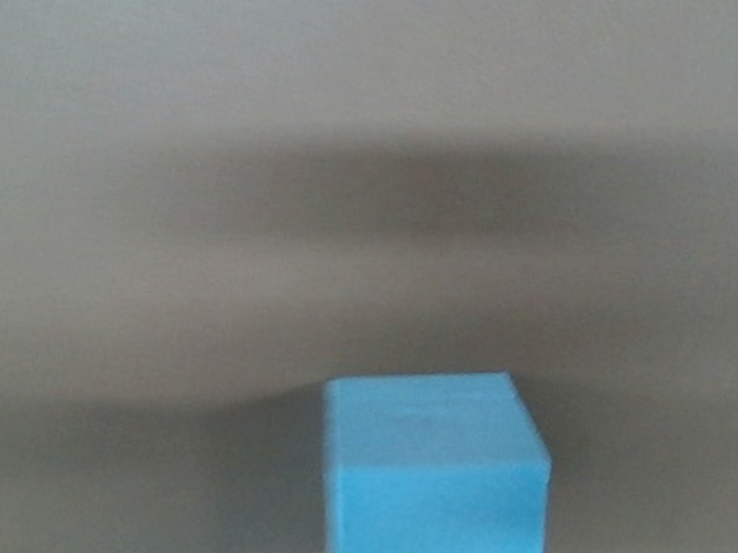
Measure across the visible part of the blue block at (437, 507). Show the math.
Real size ≈ 5.6 cm
Endpoints: (328, 510), (544, 506)
Apparent size = √((544 - 328)² + (510 - 506)²) = 216 px
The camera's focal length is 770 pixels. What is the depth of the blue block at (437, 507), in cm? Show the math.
Depth = focal length × real size / apparent size = 770 × 5.6 / 216 = 20.0 cm
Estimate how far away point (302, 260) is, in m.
0.245
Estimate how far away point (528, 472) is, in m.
0.198
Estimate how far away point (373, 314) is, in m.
0.252
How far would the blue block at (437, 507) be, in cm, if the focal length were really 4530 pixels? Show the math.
Depth = focal length × real size / apparent size = 4530 × 5.6 / 216 = 117.4 cm
